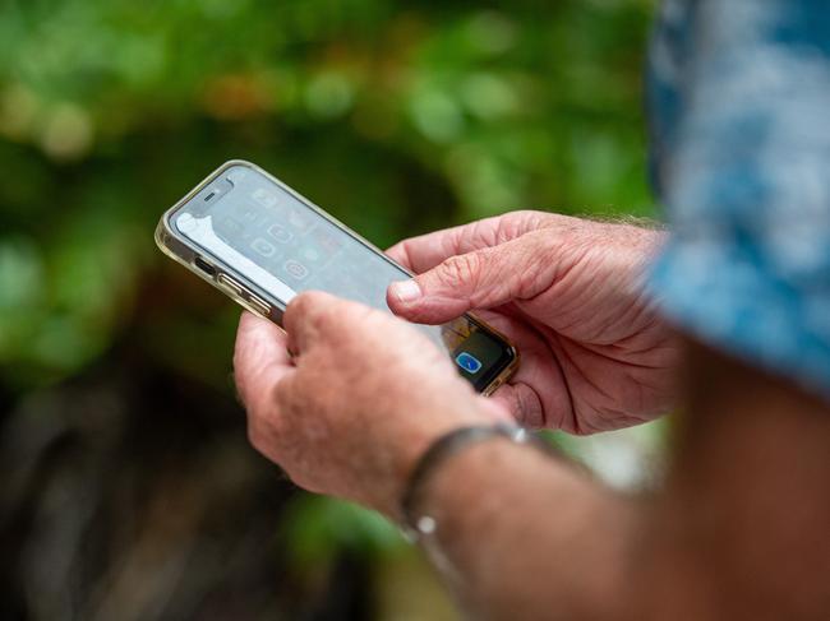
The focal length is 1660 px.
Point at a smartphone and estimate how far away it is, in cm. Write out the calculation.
Location: (304, 258)
Edge pixels: (179, 202), (516, 362)
Size in the image = √((516 - 179)² + (362 - 202)²) = 373 px
True size ≈ 13.8 cm
Depth = focal length × true size / size in the image = 1660 × 13.8 / 373 = 61.4 cm
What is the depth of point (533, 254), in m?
0.597
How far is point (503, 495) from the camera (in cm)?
45.3
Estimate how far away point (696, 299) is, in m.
0.403
